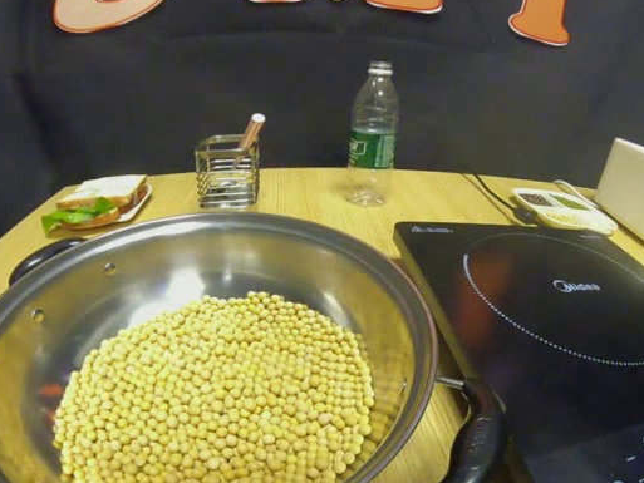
Operator: Which one is less deep in the scene, the divided dish located at (564, 210) or the sandwich located at (93, 205)?
Robot: sandwich
Operator: distance from camera to the black induction cooktop located at (593, 354) (centimetres)?
Robot: 20.8
Operator: From where this photo was taken, how far away is the surface at (62, 394) (centimetres)?
Robot: 19.8
Operator: the surface at (564, 254) further from lens than the surface at (591, 294)
Write 1 for yes and 0 for no.
Robot: 1
Operator: How much distance separates the camera from the surface at (432, 228) (centimetres)?
Robot: 37.8
Operator: depth of the surface at (404, 468)
In centimetres, please.
Robot: 18.3
Operator: How far off is the surface at (544, 147) from whoever took this picture (centimetres)?
Robot: 81.1
Operator: What's the camera depth reading for the surface at (242, 98) (centimetres)?
Robot: 73.9
